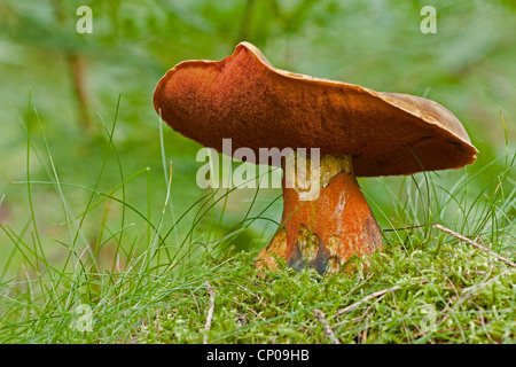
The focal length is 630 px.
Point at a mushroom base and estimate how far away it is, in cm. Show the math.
Location: (323, 224)
Endpoints: (273, 268), (359, 187)
Size in the image = √((359 − 273)² + (268 − 187)²) = 118 px
True size ≈ 5.6 cm
Depth = focal length × true size ÷ size in the image = 630 × 5.6 ÷ 118 = 29.9 cm
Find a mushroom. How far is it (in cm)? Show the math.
Location: (312, 125)
Endpoints: (158, 84), (461, 166)
Size in the image = √((461 − 158)² + (166 − 84)²) = 314 px
True size ≈ 13.8 cm
Depth = focal length × true size ÷ size in the image = 630 × 13.8 ÷ 314 = 27.7 cm
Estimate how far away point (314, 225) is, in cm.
29.9
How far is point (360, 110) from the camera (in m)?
0.252
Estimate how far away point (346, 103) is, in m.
0.249
